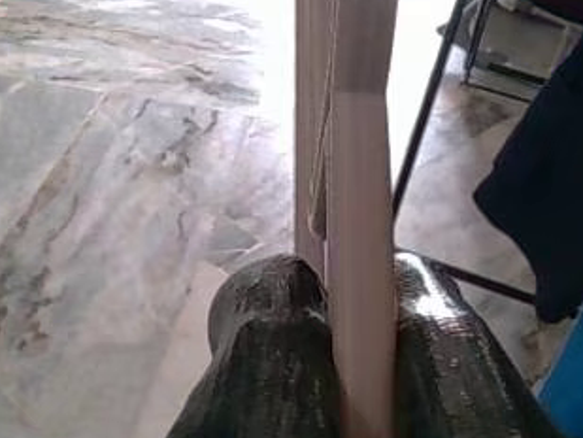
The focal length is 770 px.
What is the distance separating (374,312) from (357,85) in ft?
0.07

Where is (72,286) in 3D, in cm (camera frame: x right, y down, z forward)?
(-31.4, 9.7, 108.8)

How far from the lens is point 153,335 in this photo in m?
1.04

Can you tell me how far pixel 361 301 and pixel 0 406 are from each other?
37.30 inches

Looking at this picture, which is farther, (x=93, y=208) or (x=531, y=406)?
(x=93, y=208)

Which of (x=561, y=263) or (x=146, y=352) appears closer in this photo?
(x=561, y=263)

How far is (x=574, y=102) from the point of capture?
70.2cm

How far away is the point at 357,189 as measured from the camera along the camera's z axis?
0.240ft

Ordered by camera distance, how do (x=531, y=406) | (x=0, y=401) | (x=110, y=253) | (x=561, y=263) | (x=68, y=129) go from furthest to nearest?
(x=68, y=129)
(x=110, y=253)
(x=0, y=401)
(x=561, y=263)
(x=531, y=406)

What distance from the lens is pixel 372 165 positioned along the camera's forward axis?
7.4 cm

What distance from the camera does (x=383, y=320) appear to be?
0.07 m

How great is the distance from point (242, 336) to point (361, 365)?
0.01 m

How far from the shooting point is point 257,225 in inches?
49.29

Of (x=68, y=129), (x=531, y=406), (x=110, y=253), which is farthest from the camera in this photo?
(x=68, y=129)

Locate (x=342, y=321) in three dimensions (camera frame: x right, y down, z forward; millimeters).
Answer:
(4, 9, 68)

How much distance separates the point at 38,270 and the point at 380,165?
1098 millimetres

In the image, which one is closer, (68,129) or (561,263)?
(561,263)

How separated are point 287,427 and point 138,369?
0.97 meters

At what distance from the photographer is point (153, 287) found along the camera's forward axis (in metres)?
1.11

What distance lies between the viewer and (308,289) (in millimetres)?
77

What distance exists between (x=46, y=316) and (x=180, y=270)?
207mm

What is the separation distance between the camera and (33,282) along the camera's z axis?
1084 mm

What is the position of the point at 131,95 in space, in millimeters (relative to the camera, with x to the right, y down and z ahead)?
(-315, -239, 1511)
